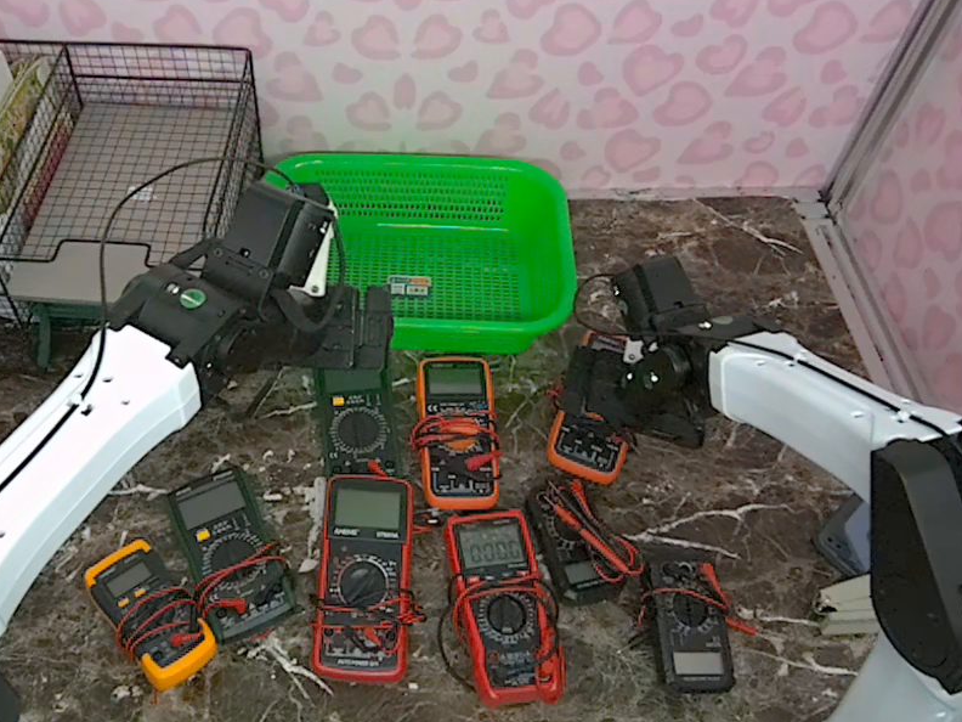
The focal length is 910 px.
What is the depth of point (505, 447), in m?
0.99
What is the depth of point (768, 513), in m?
0.94
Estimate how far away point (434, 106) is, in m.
1.16
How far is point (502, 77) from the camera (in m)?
1.13
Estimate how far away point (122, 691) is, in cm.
83.7
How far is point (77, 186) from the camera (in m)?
1.09
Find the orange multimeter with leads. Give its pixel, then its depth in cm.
(462, 464), 93.5 cm
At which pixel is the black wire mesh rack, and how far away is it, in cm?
(32, 171), 98.4 cm
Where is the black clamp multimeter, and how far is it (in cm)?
(688, 594), 83.9 cm
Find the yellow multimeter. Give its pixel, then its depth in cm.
(154, 620), 82.6 cm
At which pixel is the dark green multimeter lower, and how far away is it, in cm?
(233, 539), 89.3 cm
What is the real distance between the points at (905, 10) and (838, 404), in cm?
70.0
